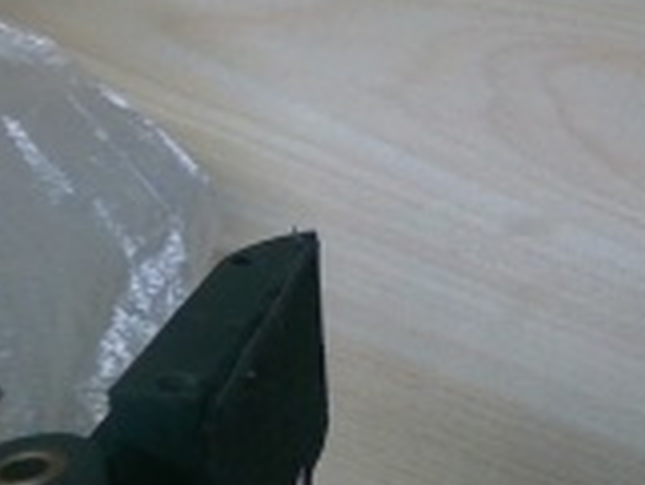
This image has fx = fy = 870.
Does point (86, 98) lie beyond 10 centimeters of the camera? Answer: yes
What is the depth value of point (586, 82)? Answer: about 17.5 centimeters
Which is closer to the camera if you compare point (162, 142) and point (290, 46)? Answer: point (162, 142)
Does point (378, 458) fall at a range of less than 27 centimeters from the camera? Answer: yes
